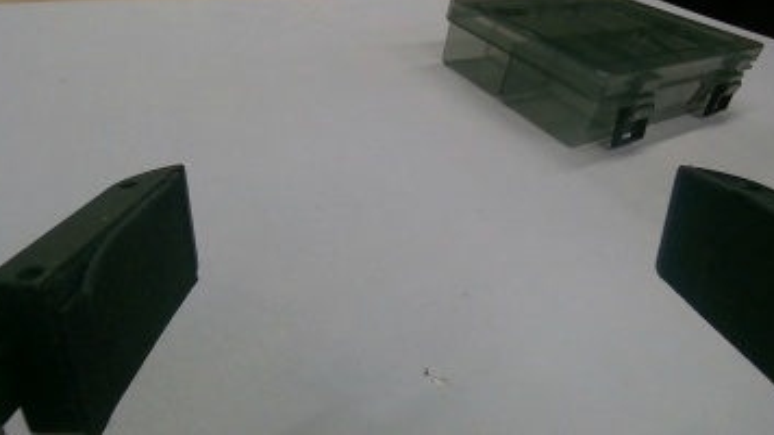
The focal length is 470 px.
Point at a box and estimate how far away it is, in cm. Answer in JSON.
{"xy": [594, 61], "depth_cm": 26.5}
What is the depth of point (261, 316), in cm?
15.3
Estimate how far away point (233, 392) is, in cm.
13.1
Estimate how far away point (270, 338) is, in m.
0.147
